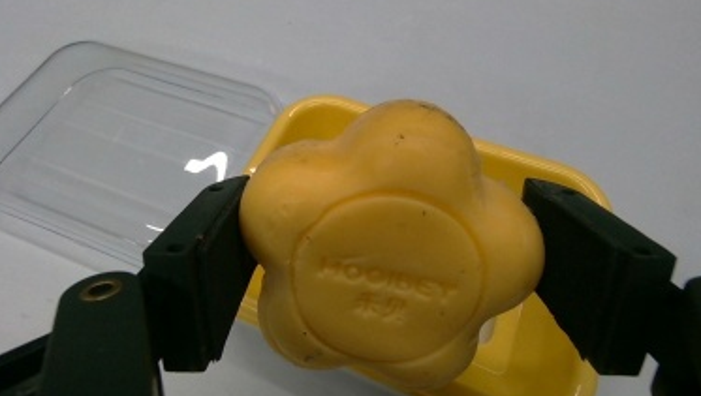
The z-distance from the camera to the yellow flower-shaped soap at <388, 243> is 0.069 metres.
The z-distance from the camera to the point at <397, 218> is 0.067 metres.
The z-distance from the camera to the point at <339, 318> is 0.073 metres.
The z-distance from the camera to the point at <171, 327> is 0.068 metres.
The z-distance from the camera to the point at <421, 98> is 0.212 metres.
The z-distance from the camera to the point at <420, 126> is 0.068 metres.
